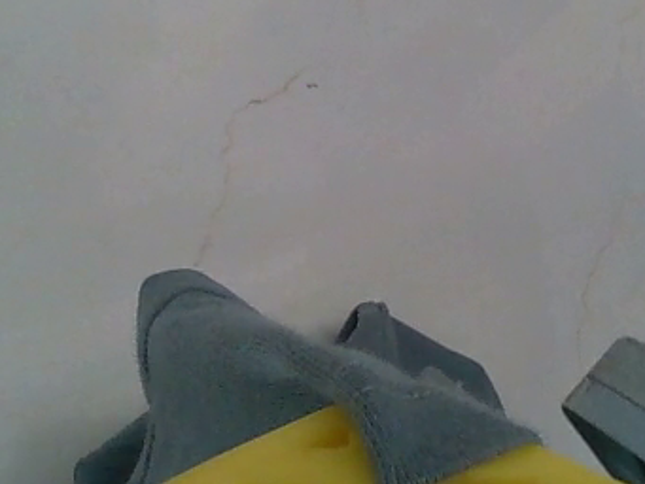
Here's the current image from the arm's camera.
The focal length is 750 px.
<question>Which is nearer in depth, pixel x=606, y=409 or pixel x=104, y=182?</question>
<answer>pixel x=606, y=409</answer>
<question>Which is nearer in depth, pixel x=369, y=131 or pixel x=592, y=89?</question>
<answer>pixel x=369, y=131</answer>
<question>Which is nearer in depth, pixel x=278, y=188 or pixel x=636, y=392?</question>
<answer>pixel x=636, y=392</answer>
